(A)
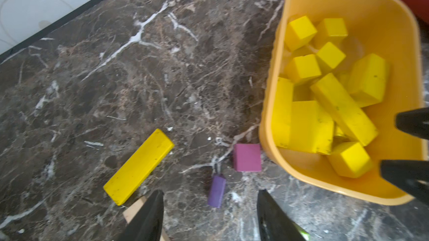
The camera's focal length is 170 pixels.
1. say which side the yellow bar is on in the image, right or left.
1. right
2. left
2.
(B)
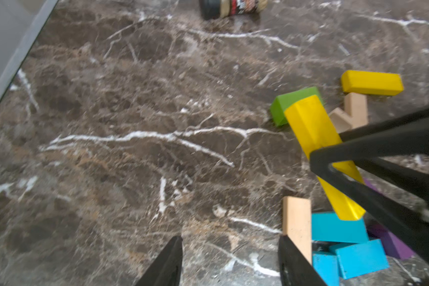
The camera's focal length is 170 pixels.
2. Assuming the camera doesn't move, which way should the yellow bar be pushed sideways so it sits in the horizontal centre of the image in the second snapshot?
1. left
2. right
1.
